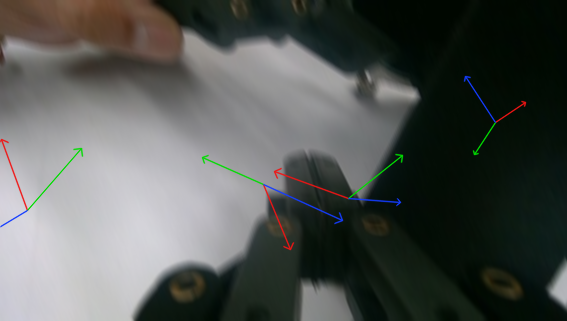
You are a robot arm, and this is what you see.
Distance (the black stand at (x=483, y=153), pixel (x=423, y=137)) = 2.3 cm
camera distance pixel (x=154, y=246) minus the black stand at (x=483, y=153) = 3.0 cm
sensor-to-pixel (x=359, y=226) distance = 6.8 cm
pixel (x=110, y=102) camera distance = 16.4 cm
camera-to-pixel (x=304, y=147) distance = 14.7 cm
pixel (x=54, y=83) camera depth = 17.2 cm
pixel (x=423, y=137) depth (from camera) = 8.1 cm
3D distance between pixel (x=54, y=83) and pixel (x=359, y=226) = 19.6 cm
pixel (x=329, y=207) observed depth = 7.4 cm
